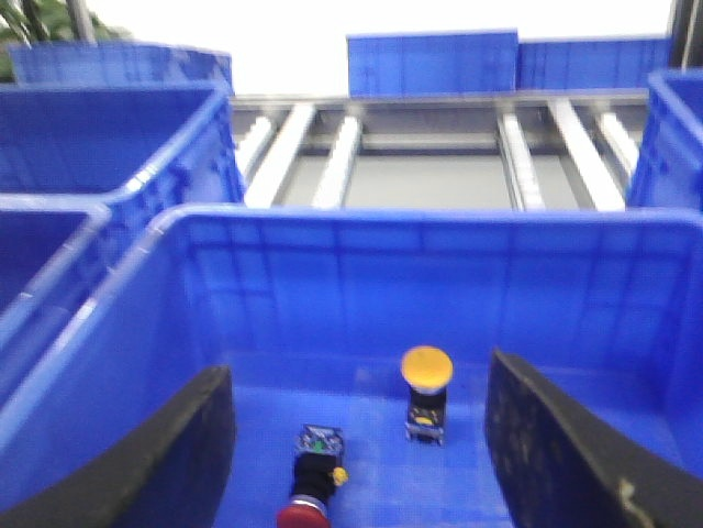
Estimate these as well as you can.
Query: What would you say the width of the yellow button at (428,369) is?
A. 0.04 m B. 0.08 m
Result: A
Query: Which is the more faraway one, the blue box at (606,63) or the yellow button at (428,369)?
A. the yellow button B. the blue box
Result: B
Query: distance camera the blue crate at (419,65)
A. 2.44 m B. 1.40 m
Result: B
